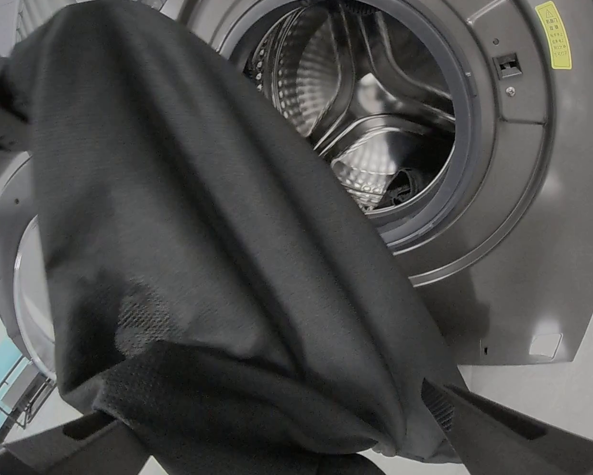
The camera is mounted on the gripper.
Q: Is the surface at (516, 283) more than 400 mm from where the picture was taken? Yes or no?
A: No
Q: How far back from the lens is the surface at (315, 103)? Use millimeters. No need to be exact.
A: About 532 mm
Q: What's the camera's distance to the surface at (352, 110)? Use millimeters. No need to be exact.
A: About 492 mm
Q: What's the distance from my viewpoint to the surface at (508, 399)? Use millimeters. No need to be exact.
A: About 282 mm
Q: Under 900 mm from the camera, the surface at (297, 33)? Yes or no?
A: Yes
